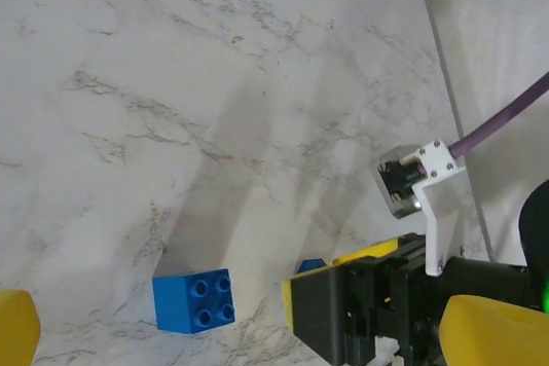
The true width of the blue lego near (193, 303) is 1.2 in.
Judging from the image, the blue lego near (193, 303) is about 1.8 in long.
